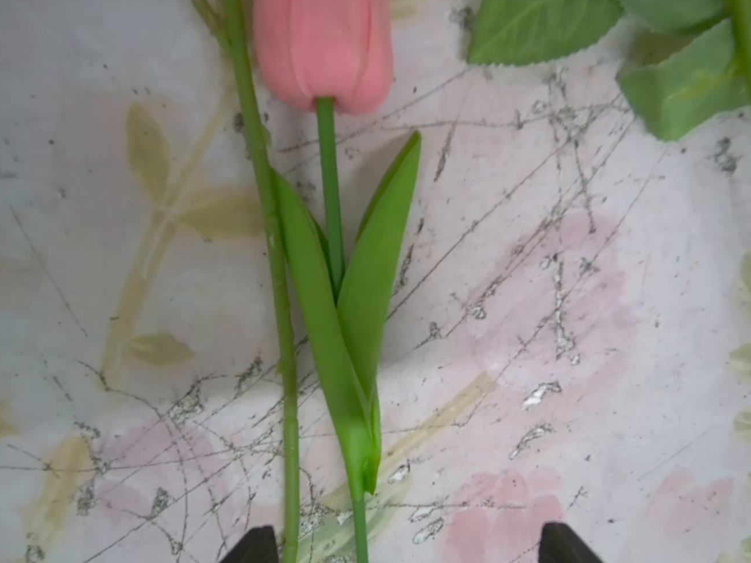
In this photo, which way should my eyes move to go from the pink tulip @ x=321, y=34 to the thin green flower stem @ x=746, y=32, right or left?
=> Right.
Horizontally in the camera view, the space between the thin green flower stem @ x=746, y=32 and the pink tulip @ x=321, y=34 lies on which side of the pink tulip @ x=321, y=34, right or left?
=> Right.
